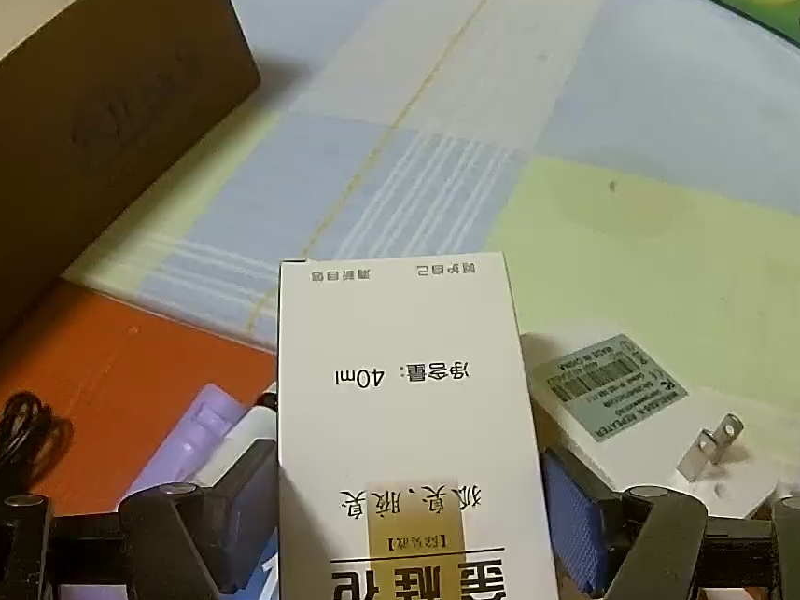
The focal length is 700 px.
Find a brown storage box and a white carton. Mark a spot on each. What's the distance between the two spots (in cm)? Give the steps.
Brown storage box: pixel (21, 103), depth: about 28.5 cm
White carton: pixel (411, 486), depth: about 13.2 cm
Difference in the image plane: about 22.5 cm
Depth difference = 28.5 - 13.2 = 15.3 cm
Straight-line distance = sqrt(difference in the image plane^2 + depth difference^2) = sqrt(22.5^2 + 15.3^2) = 27.2 cm
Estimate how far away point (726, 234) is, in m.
0.28
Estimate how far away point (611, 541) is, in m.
0.10
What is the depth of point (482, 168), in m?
0.33
